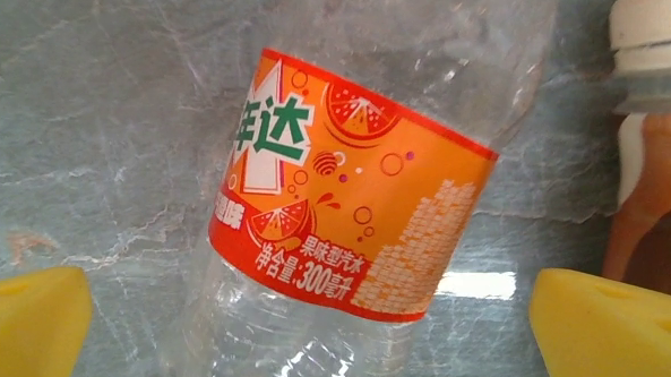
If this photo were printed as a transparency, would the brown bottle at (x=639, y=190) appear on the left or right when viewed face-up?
right

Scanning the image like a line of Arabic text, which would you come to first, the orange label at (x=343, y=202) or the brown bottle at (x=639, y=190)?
the brown bottle

